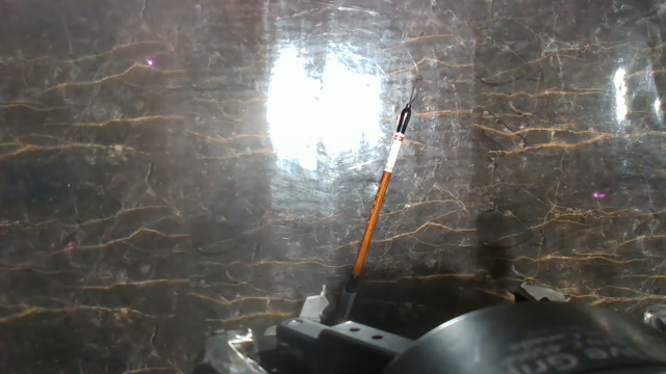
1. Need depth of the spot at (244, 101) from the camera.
0.424 metres
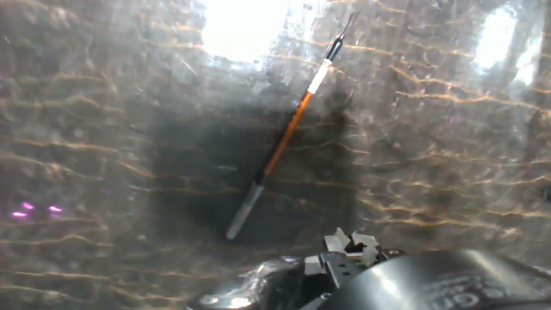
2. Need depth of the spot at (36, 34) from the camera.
0.360 metres
